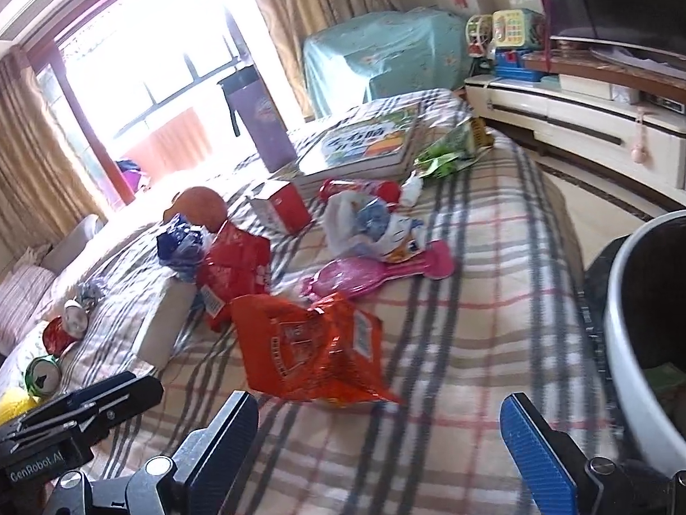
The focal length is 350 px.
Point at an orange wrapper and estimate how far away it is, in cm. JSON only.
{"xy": [323, 349], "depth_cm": 16.1}
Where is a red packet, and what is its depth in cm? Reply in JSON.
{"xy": [233, 271], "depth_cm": 25.0}
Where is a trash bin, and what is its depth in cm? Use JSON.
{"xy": [673, 293], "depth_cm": 18.1}
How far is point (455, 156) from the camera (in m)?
0.296
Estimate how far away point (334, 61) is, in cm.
163.9
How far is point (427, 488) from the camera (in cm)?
13.7
